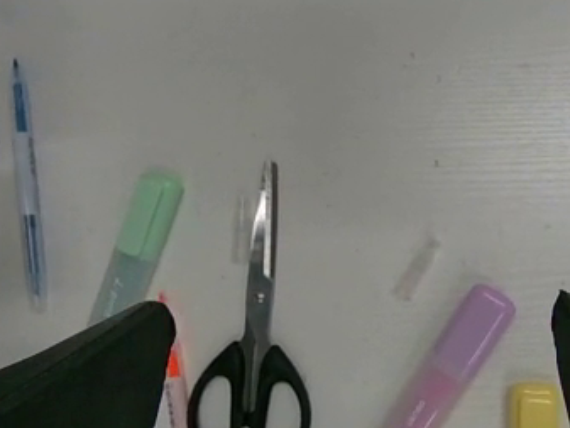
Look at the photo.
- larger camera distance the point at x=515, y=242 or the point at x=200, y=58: point at x=200, y=58
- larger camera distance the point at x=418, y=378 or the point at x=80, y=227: point at x=80, y=227
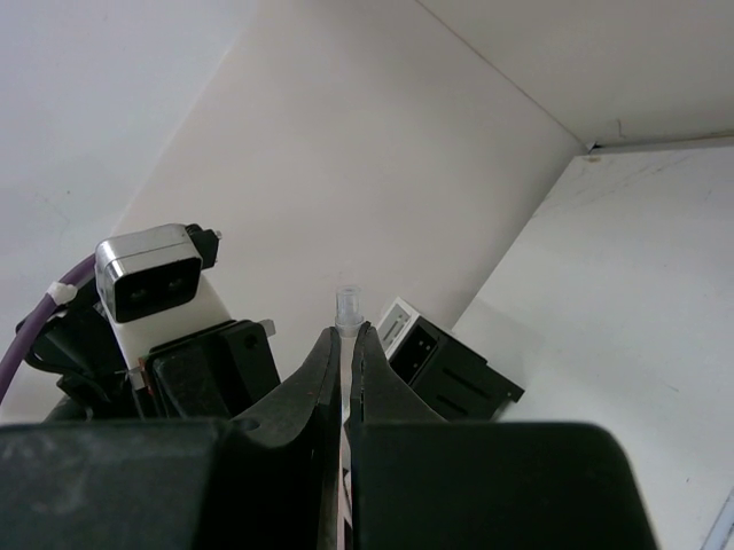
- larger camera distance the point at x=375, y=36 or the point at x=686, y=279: point at x=375, y=36
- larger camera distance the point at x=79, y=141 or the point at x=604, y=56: point at x=79, y=141
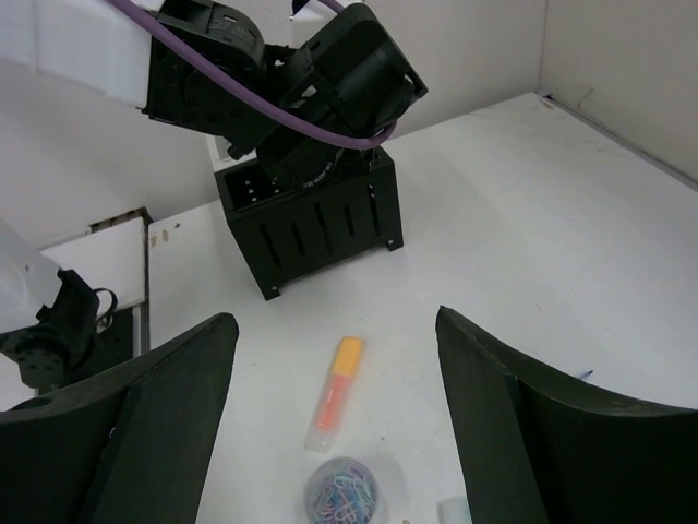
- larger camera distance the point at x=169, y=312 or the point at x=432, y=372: point at x=169, y=312
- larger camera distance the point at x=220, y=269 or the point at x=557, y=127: point at x=557, y=127
